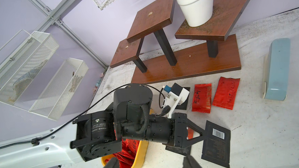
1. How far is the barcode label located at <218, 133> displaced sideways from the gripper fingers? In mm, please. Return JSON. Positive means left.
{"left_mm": -186}
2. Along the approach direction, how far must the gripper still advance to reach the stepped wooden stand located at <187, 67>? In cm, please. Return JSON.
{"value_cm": 40.9}
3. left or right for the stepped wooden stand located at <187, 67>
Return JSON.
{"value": "right"}
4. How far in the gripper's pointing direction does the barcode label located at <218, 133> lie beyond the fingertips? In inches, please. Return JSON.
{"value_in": 7.0}
